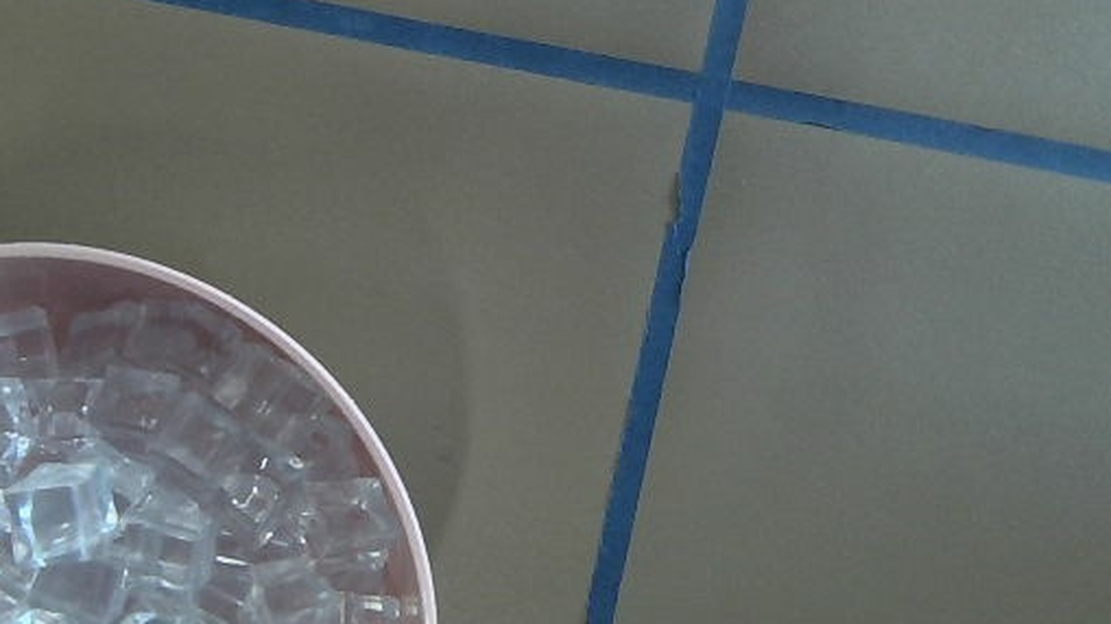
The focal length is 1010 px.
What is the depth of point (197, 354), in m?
0.30
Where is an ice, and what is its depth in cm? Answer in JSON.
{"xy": [12, 345], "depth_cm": 30.2}
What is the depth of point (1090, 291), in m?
0.33
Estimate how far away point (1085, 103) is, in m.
0.33
